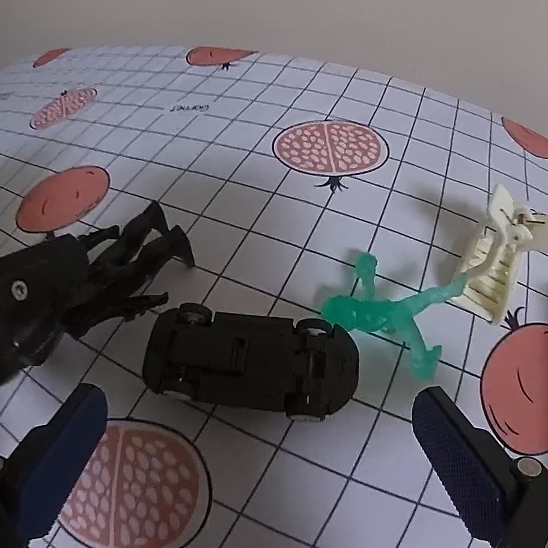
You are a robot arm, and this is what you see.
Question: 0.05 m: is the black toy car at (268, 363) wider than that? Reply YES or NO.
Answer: NO

